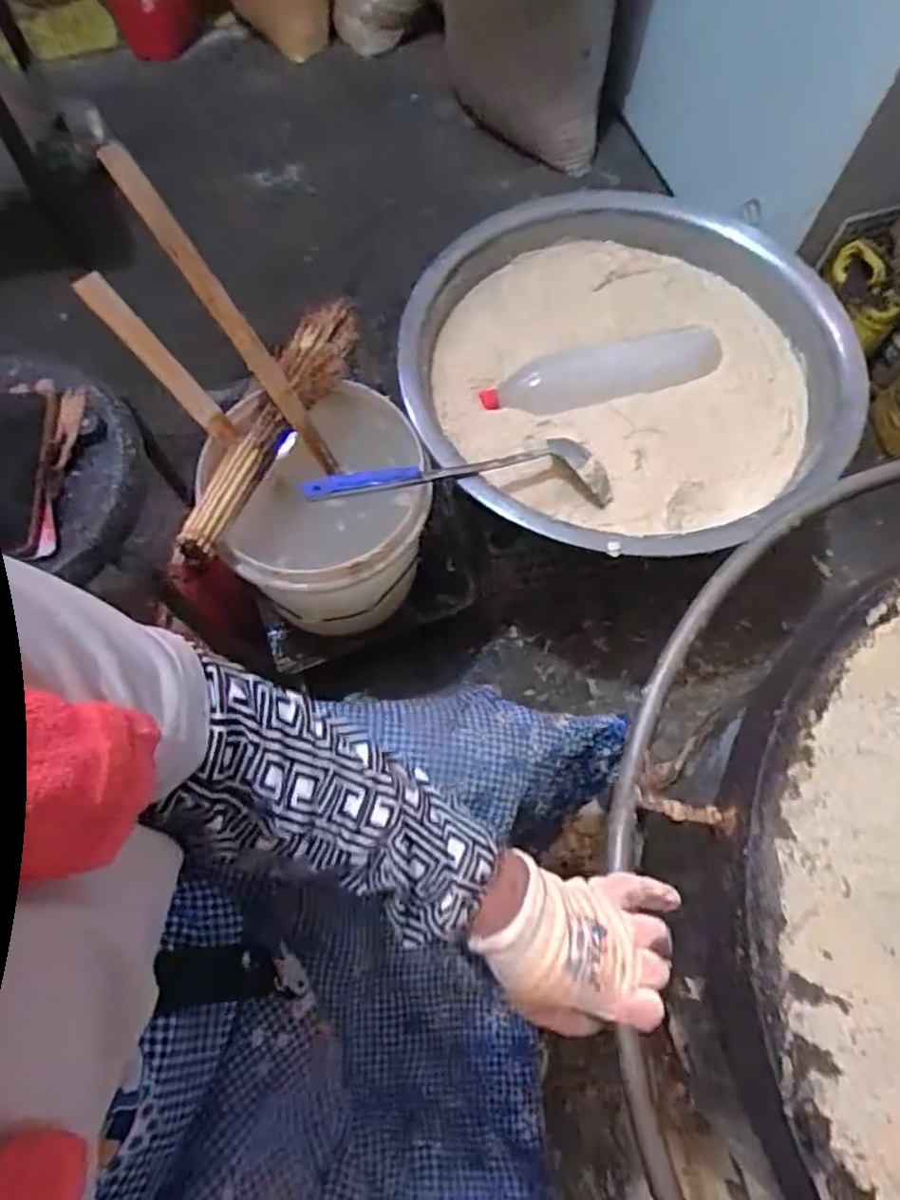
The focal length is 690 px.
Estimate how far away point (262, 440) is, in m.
0.75
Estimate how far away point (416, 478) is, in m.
0.73
